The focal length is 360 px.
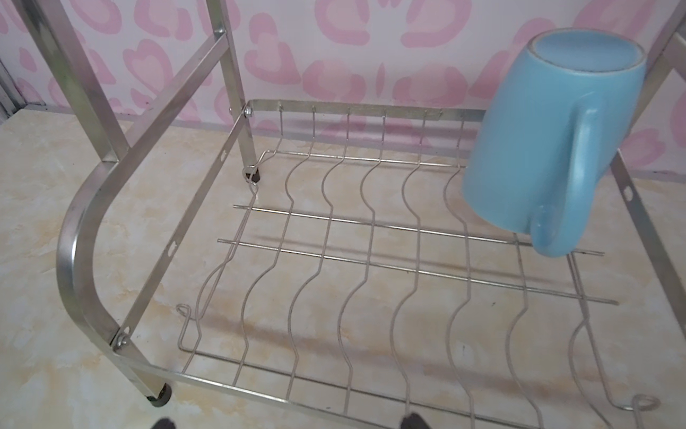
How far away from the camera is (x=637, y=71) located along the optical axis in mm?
223

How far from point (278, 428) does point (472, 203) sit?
20.9 cm

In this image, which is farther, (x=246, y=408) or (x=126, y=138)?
(x=246, y=408)

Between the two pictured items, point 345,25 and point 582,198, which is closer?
point 582,198

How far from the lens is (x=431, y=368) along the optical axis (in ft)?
0.878

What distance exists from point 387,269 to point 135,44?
414mm

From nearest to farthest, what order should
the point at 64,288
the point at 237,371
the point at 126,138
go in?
the point at 64,288 → the point at 126,138 → the point at 237,371

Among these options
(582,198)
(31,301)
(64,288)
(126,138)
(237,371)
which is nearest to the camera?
(64,288)

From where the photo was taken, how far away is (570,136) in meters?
0.231

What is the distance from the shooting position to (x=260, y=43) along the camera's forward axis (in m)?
0.412

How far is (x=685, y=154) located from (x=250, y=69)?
467 mm

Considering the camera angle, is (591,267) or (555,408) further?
(591,267)

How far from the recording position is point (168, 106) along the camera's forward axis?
0.708ft

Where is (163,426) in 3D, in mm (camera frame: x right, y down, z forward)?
(-45, 49, 80)

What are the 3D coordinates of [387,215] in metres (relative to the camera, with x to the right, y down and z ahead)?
(0.040, 0.003, 0.365)

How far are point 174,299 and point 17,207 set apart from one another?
0.248m

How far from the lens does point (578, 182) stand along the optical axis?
0.728 feet

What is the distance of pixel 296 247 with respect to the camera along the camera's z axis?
13.14 inches

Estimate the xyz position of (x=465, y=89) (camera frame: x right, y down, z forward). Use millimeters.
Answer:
(124, -123, 413)

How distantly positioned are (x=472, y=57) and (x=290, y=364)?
32.9 cm

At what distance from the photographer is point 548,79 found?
229mm

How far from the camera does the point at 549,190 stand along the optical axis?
250mm

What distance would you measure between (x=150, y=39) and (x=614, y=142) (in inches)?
18.63
